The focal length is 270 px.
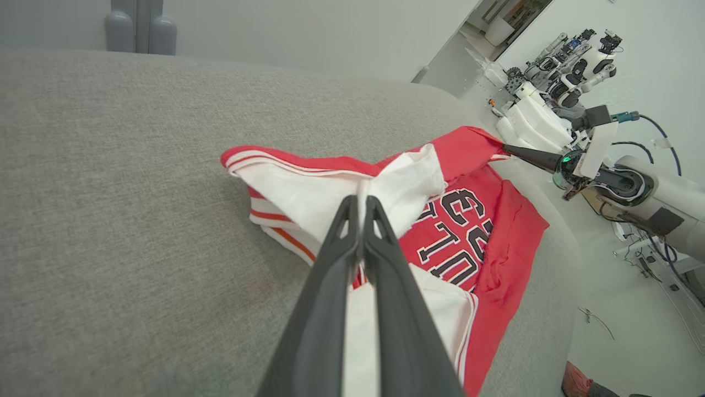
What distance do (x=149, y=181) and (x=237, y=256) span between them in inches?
2.83

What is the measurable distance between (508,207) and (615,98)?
3398 mm

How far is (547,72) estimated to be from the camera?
2.837m

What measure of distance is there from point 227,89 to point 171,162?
106 mm

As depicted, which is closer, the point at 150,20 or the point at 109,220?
the point at 109,220

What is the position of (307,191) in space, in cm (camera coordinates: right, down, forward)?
(-2.4, 0.0, 14.1)

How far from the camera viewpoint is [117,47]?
0.450 metres

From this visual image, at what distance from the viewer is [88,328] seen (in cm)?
11.3

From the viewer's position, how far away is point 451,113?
542mm

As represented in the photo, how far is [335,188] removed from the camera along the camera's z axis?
14.7 centimetres

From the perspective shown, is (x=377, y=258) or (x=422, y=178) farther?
(x=422, y=178)

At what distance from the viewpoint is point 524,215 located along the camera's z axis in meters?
0.384

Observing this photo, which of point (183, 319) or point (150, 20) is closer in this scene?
point (183, 319)

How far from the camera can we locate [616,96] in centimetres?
256.4

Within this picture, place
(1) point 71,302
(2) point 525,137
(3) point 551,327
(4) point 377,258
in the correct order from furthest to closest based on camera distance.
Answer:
(2) point 525,137
(3) point 551,327
(1) point 71,302
(4) point 377,258

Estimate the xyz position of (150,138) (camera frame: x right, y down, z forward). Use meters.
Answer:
(-0.139, -0.036, 0.181)

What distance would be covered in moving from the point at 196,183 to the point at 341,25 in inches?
27.04

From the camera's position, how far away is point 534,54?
3101mm

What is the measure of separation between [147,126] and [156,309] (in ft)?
0.419

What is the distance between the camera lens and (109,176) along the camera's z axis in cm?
15.3

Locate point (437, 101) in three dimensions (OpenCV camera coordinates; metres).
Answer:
(0.176, -0.184, 0.554)

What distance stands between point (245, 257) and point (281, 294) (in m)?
0.032

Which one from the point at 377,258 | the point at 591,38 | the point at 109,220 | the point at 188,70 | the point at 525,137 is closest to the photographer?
the point at 377,258
